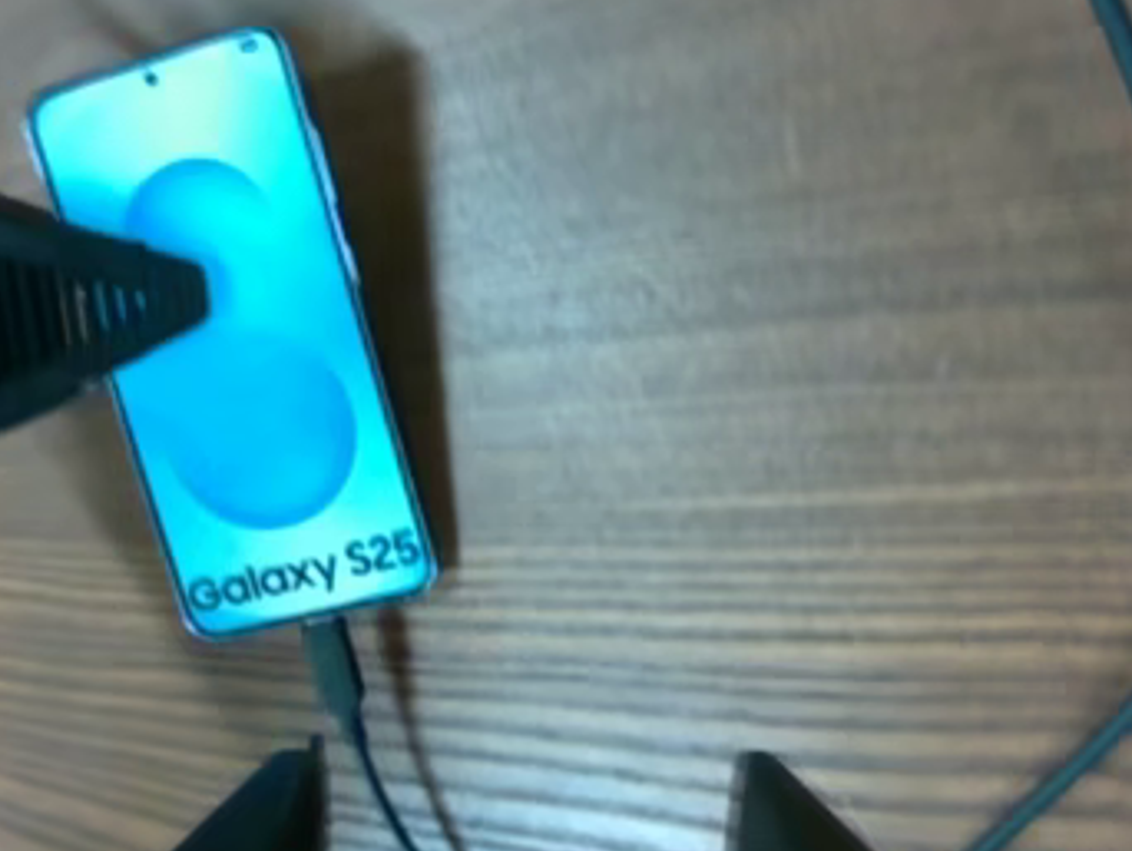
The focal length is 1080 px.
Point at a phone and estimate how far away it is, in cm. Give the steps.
Position in the image: (173, 140)
Edge pixels: (149, 60), (326, 615)
Span in the image = √((326 − 149)² + (615 − 60)²) = 583 px
Physical span ≈ 14.5 cm
Depth = focal length × physical span / span in the image = 1080 × 14.5 / 583 = 26.9 cm
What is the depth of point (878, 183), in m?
0.207
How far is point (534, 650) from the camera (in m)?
0.262
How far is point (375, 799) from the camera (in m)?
0.297
